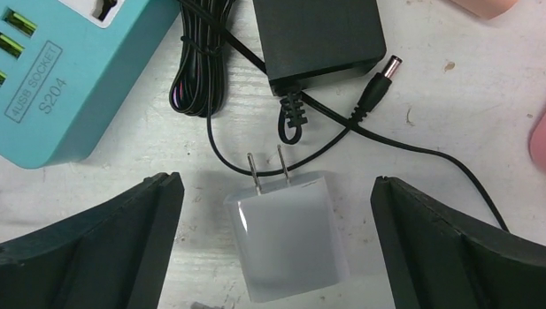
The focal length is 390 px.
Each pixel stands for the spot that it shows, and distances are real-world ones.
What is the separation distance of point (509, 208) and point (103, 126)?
186 millimetres

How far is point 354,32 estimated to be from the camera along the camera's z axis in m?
0.13

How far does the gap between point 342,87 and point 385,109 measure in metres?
0.02

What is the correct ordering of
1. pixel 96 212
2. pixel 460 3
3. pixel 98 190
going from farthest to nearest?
pixel 98 190
pixel 460 3
pixel 96 212

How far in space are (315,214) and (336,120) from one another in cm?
4.2

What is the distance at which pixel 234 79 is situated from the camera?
0.17m

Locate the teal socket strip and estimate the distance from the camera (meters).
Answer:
[54,56], 0.141 meters

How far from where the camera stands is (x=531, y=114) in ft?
0.55

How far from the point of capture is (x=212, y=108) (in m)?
0.16

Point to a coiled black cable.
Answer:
(198,40)

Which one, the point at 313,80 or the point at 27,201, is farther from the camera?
the point at 27,201

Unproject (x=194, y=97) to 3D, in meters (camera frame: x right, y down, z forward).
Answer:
(-0.032, -0.023, 0.156)

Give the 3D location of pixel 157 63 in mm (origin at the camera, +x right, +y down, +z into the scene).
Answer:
(-51, -41, 171)

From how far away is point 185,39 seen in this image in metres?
0.15

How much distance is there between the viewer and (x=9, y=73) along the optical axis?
0.14 m

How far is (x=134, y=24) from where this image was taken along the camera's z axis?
140 mm

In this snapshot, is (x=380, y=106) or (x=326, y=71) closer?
(x=326, y=71)

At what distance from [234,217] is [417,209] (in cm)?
8.2

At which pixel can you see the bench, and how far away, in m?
(478, 74), 0.166 m

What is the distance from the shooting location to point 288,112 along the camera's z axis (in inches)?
5.75
